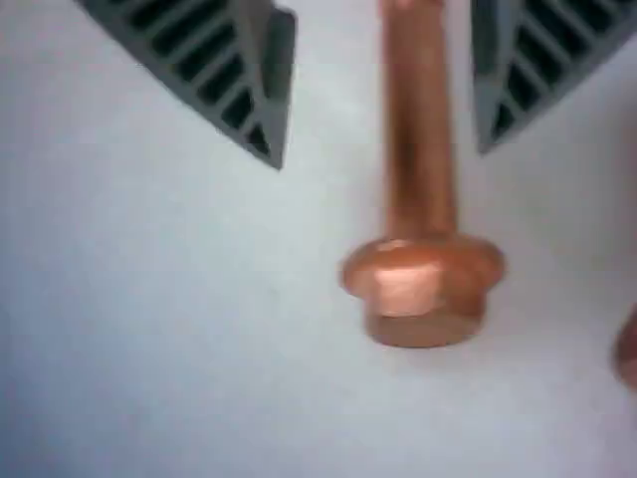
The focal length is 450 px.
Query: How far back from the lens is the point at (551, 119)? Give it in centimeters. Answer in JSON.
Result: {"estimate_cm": 12.9}
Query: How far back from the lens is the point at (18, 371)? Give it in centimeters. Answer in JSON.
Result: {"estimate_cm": 16.8}
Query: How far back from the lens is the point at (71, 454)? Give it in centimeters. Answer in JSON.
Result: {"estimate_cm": 18.3}
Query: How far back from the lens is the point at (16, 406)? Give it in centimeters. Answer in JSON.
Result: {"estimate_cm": 17.4}
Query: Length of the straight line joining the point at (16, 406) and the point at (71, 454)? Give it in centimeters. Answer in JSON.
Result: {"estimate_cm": 2.9}
